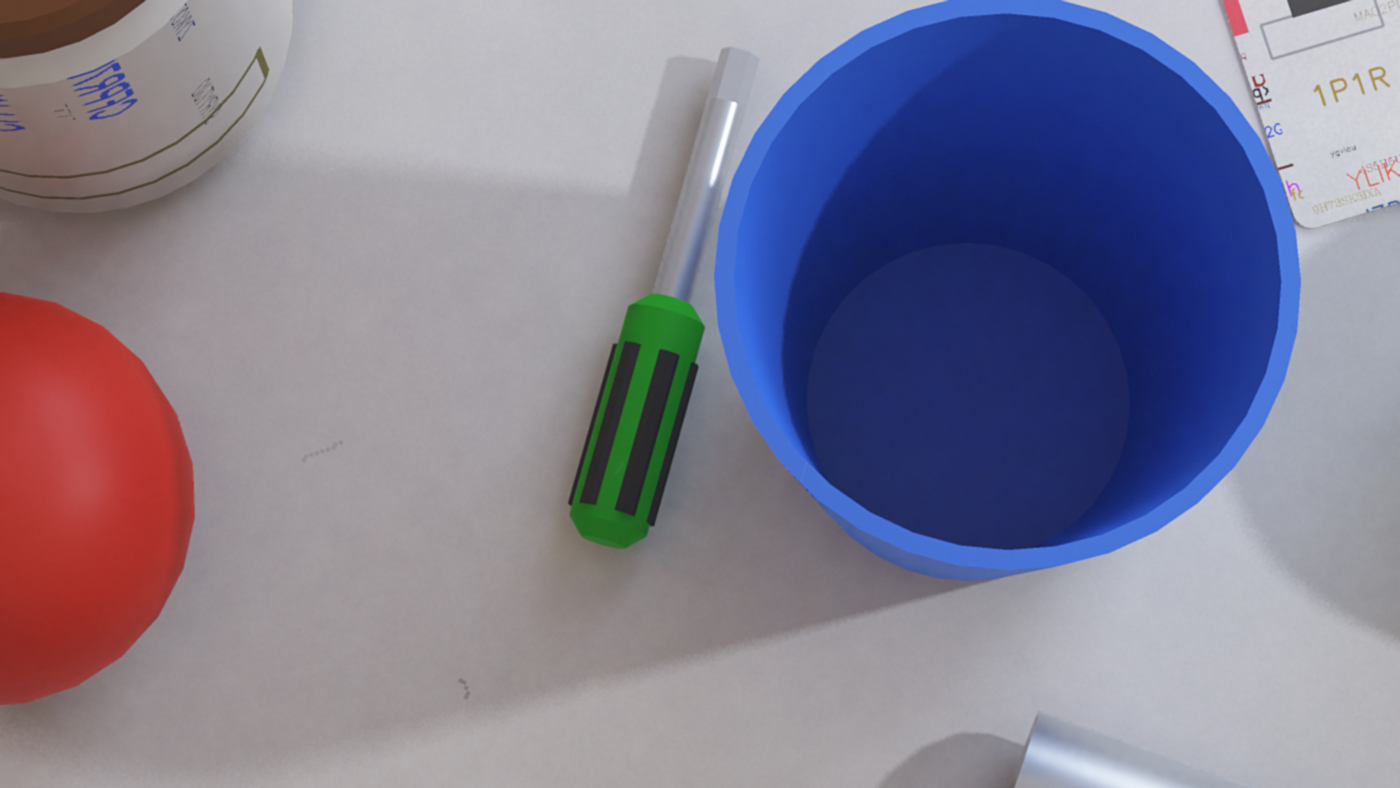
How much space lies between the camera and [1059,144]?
758 millimetres

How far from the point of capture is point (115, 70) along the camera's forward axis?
2.385 feet

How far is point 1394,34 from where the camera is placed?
82.1 cm

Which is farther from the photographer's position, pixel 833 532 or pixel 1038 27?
pixel 833 532

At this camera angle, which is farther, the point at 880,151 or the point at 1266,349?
the point at 880,151

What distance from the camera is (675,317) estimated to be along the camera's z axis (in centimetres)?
79.9

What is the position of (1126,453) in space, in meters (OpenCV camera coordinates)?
(0.074, 0.010, 0.799)

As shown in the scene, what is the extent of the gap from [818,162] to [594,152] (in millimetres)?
91

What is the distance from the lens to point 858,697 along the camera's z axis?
2.630ft

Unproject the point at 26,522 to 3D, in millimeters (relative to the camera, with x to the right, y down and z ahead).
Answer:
(-109, 21, 744)

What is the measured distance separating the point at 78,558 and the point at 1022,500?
0.547ft

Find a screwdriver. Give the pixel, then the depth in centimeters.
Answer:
[659,341], 79.8 centimeters

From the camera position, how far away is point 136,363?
77.1 cm

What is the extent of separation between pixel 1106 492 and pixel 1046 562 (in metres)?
0.105

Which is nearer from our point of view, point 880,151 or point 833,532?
point 880,151

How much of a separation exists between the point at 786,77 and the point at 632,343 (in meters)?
0.059

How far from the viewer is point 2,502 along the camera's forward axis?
74.4 cm

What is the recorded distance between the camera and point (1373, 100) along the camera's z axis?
32.25 inches
